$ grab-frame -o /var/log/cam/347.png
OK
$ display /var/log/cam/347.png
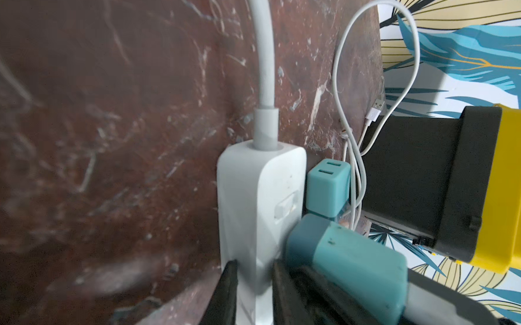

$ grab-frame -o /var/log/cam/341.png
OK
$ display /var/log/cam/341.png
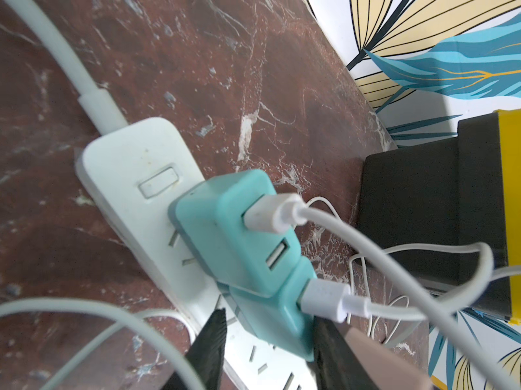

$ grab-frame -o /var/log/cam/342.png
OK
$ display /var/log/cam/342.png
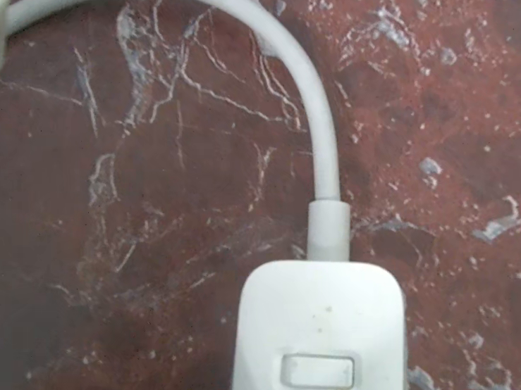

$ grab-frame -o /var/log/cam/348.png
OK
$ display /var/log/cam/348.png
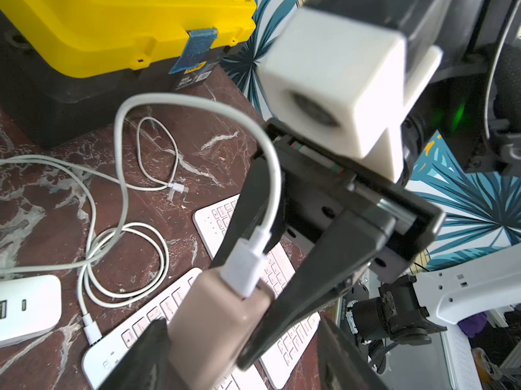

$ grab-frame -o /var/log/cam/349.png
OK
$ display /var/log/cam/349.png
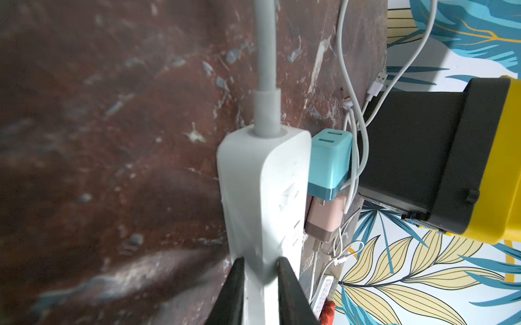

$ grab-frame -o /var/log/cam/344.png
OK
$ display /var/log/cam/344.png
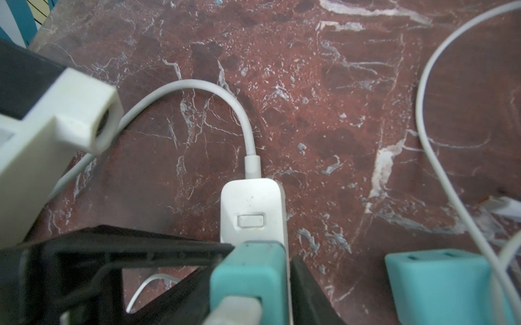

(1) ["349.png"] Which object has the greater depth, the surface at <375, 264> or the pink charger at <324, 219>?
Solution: surface at <375, 264>
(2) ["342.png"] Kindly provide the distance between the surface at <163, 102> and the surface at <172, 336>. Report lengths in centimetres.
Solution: 7.2
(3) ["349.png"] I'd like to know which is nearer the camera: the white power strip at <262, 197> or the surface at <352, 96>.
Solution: white power strip at <262, 197>
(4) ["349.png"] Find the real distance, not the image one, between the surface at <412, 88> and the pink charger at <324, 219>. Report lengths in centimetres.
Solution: 45.6
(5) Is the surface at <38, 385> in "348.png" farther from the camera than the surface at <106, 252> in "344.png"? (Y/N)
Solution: Y
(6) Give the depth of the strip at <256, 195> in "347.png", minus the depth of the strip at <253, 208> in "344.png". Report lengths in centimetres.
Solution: -3.7
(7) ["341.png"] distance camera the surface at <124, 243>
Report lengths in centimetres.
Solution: 11.1
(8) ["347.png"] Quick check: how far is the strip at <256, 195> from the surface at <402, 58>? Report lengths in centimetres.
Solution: 41.3
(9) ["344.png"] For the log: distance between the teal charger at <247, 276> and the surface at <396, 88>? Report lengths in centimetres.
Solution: 15.6
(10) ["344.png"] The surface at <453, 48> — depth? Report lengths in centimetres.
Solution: 13.3
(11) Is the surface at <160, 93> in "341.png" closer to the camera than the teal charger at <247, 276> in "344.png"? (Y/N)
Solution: N
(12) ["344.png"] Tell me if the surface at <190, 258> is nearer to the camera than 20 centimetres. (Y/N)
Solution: Y
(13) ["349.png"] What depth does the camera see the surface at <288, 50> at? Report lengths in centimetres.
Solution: 9.8
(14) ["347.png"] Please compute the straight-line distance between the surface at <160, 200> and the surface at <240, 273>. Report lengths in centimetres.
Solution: 4.8
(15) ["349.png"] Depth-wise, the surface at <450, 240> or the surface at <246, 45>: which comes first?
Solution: surface at <246, 45>
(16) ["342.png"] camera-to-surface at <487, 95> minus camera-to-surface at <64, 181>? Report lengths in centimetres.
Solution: -2.5
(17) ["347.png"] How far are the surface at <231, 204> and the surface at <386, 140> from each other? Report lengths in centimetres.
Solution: 29.2
